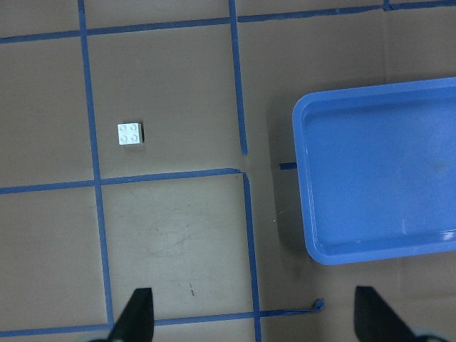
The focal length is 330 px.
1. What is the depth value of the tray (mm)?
532 millimetres.
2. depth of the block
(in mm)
535 millimetres.
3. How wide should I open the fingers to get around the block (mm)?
37 millimetres.
